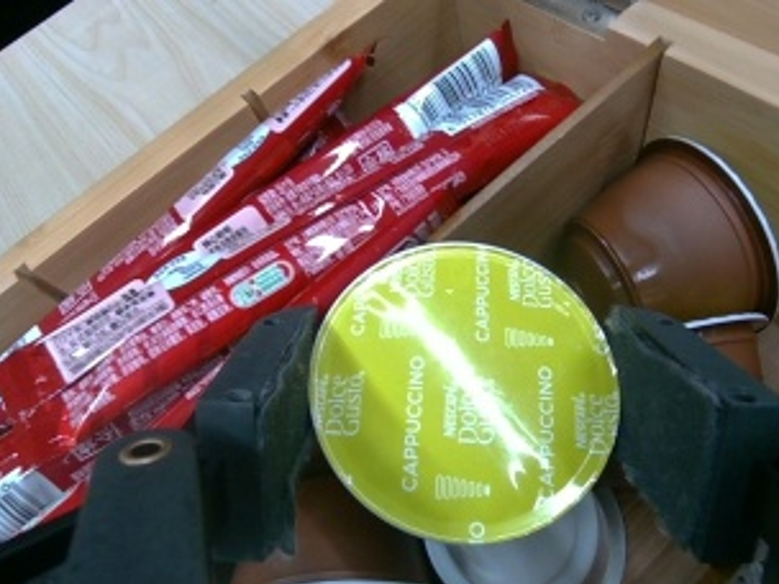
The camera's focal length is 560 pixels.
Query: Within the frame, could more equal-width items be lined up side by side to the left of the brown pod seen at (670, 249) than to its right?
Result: yes
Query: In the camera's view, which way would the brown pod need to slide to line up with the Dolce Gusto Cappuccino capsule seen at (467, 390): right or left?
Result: left
